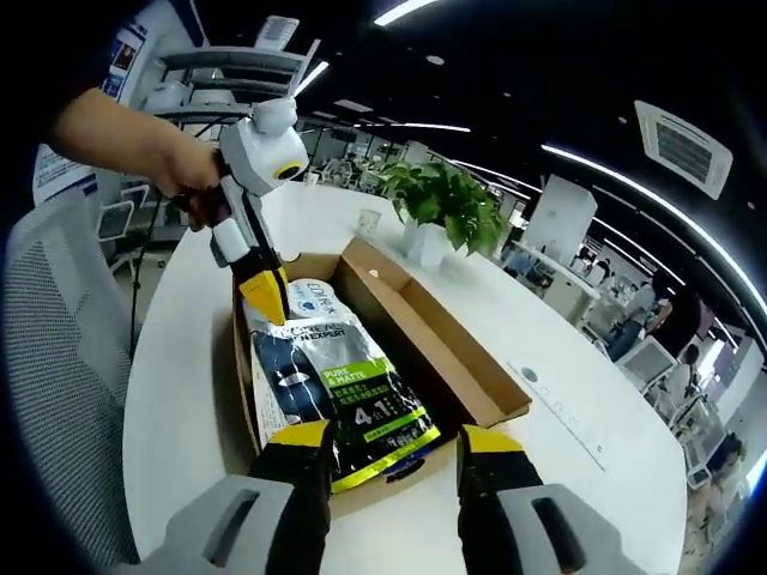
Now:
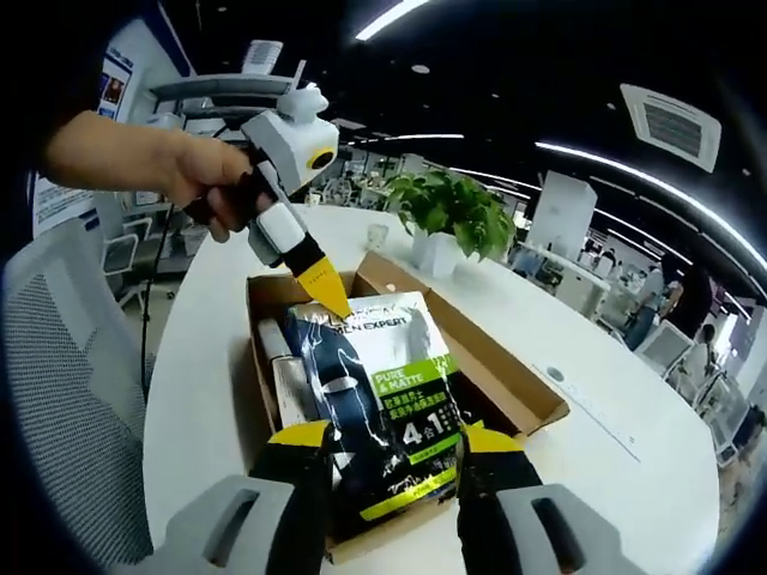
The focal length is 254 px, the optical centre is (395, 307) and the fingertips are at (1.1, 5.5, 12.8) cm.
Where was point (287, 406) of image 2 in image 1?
[260, 378]
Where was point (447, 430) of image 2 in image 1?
[394, 414]
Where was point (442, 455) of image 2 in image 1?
[394, 434]
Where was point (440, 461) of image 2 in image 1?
[393, 439]
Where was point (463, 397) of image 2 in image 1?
[423, 388]
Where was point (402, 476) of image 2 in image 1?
[359, 452]
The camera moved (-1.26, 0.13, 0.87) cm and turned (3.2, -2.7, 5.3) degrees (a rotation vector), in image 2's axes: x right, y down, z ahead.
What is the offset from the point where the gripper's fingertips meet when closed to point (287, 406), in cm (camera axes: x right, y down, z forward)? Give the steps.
Same point in image 1: (260, 378)
Lens distortion: too large to triangulate
Depth ≈ 16.1 cm
Right of the camera ≈ -7.8 cm
Down from the camera ≈ 7.1 cm
From the fingertips = (right, down, depth) − fingertips = (-7.8, 7.1, 16.1) − (1.1, 5.5, 12.8) = (-8.9, 1.6, 3.3) cm
Would closing now pinch that exact spot? no
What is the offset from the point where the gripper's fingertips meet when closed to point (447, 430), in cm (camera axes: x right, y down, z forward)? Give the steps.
Same point in image 1: (394, 414)
Lens distortion: too large to triangulate
Depth ≈ 16.3 cm
Right of the camera ≈ 3.7 cm
Down from the camera ≈ 8.8 cm
From the fingertips = (right, down, depth) − fingertips = (3.7, 8.8, 16.3) − (1.1, 5.5, 12.8) = (2.6, 3.3, 3.5) cm
Would closing now pinch that exact spot? no
